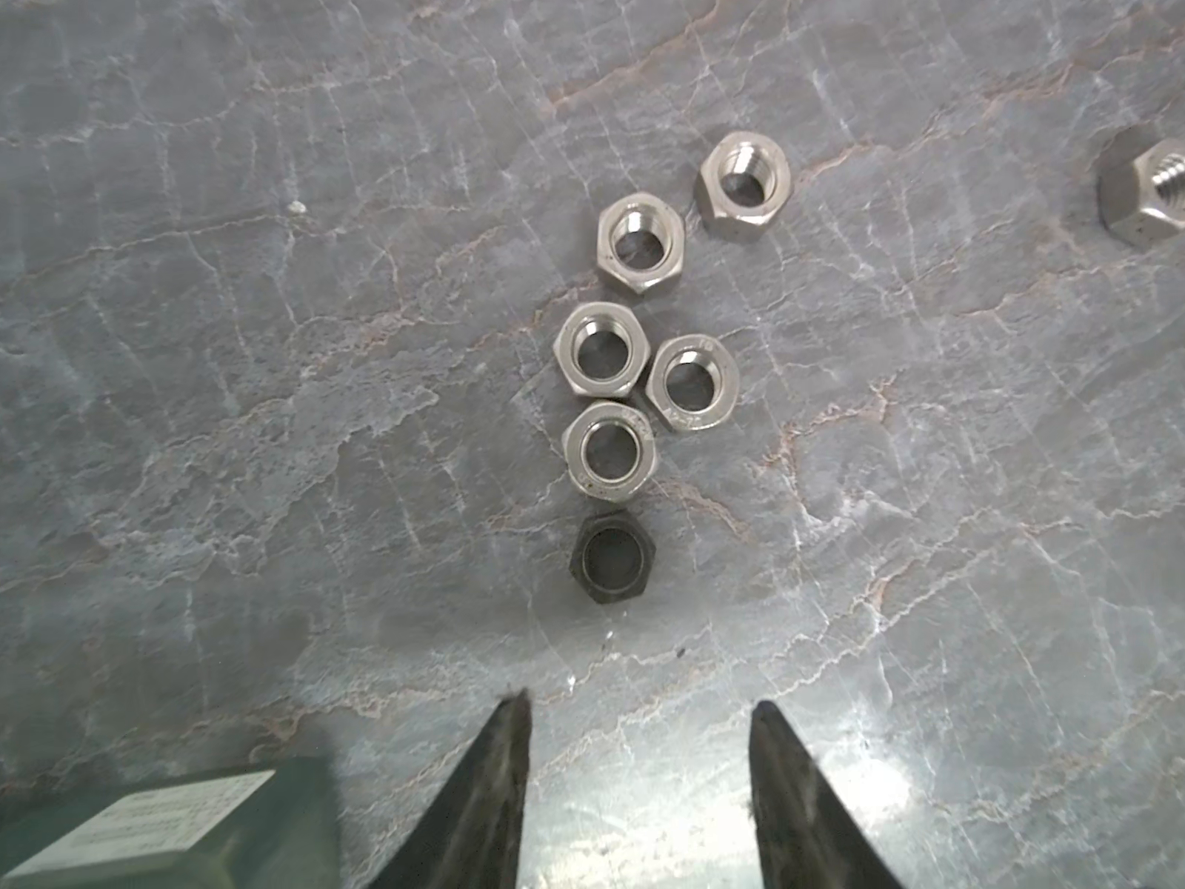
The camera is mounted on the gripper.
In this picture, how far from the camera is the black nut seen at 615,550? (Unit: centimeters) 13.2
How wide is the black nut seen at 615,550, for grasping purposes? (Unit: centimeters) 2.1
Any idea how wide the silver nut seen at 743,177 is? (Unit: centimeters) 2.4
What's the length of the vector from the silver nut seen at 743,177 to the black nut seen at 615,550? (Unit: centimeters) 10.6
